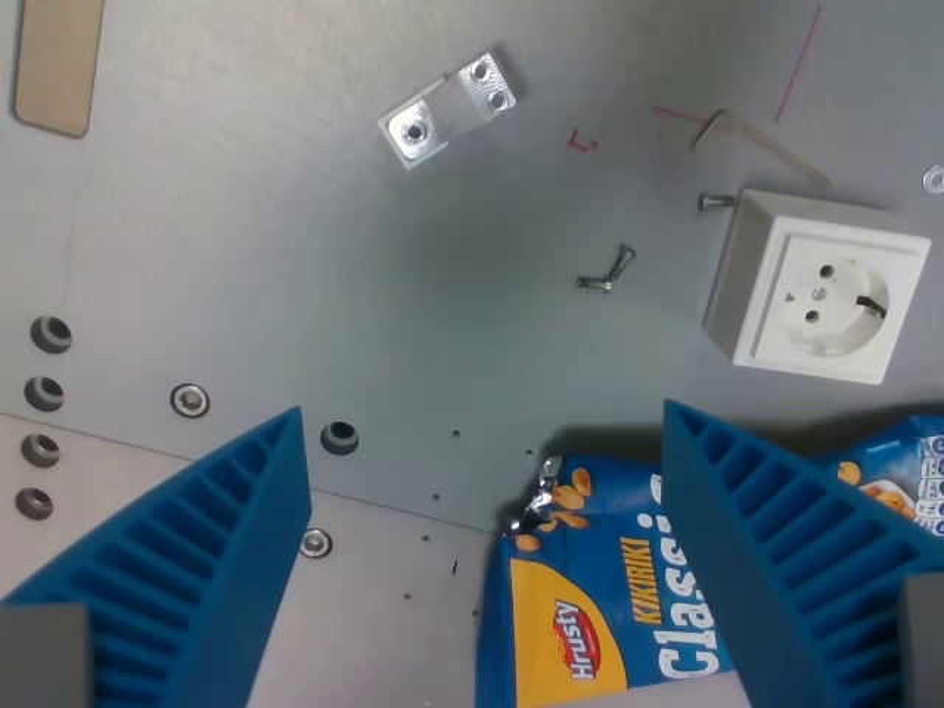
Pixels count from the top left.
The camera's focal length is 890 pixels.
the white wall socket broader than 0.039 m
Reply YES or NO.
YES
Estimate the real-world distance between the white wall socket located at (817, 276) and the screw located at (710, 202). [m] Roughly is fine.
0.05 m
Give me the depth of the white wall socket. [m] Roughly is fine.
0.36 m
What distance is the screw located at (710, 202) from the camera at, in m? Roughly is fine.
0.38 m
